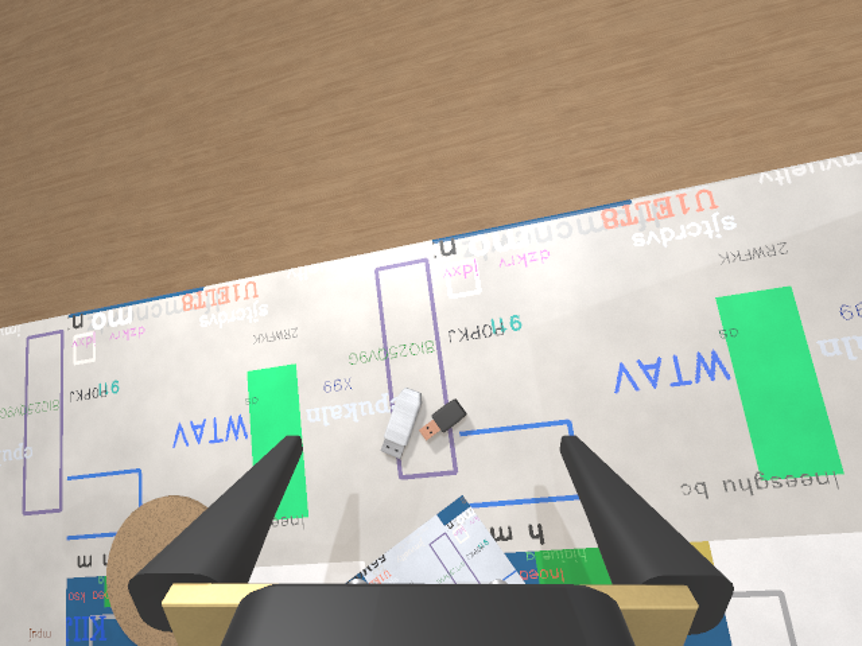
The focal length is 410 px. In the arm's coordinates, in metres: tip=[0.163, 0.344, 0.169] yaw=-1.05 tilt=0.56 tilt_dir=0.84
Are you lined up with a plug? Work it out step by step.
Plug: at (443, 419)
Going straight down, the gripper lands at: (459, 421)
Gap right in the picture ≈ -0.009 m
Gap up in the picture ≈ 0.002 m
Picture right, in the arm's axes = (cos(yaw), sin(yaw)) = (cos(-1.05), sin(-1.05)) = (0.498, -0.867)
Picture up, in the arm's axes = (-sin(yaw), cos(yaw)) = (0.867, 0.498)
Move = gap right * picture right + gap up * picture up = -0.009 * (0.498, -0.867) + 0.002 * (0.867, 0.498) = (-0.003, 0.009) m
Target = tip + move = (0.163, 0.344) + (-0.003, 0.009) = (0.160, 0.353) m
Distance to move = sqrt((-0.003)^2 + 0.009^2) = 0.009 m
Lined up (within 0.02 m)? 0.009 < 0.02, so yes
